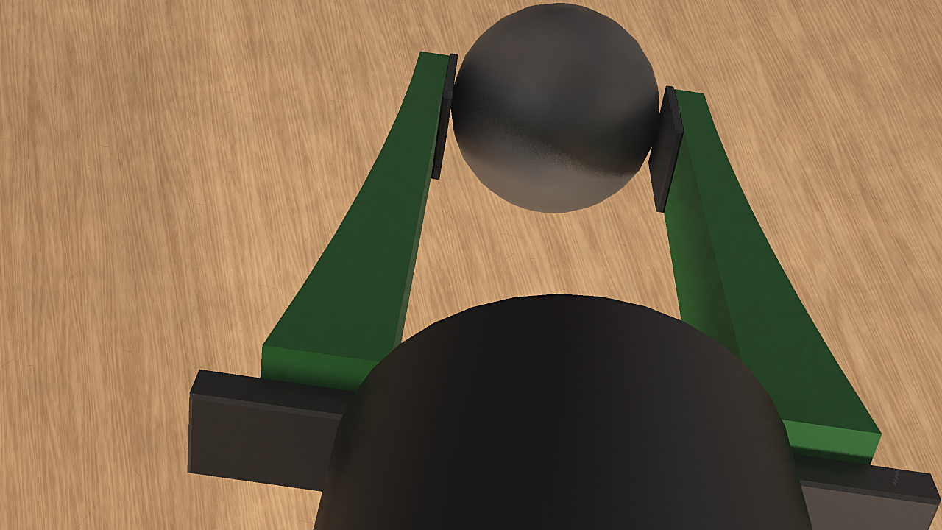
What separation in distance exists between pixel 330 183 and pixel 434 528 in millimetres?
1409

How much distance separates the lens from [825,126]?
1536 millimetres

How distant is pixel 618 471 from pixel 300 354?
0.053m

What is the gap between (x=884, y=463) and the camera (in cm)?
131.5

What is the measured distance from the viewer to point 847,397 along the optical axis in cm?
16.2

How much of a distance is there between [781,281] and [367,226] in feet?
0.206

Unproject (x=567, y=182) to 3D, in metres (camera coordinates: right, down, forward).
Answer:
(0.019, -0.016, 0.245)

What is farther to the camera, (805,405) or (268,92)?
(268,92)

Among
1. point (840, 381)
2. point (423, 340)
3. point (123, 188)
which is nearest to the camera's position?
point (423, 340)

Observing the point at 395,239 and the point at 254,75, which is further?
the point at 254,75

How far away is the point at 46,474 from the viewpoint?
132.4cm

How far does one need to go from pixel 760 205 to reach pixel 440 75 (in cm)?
128.6

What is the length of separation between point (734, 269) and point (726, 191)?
2.8cm

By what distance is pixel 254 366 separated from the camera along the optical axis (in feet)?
4.540

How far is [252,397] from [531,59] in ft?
0.359

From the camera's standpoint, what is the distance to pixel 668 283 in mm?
1428

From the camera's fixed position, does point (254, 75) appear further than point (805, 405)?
Yes

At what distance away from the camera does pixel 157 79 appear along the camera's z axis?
62.61 inches

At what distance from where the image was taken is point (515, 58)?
241mm

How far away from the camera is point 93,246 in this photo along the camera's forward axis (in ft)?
4.810

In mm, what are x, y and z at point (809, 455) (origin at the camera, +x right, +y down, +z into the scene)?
(43, 24, 158)

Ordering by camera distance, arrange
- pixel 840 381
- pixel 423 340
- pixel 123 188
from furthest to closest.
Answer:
pixel 123 188, pixel 840 381, pixel 423 340

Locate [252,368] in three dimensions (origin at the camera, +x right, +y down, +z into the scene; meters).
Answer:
(-0.242, 0.114, 1.383)
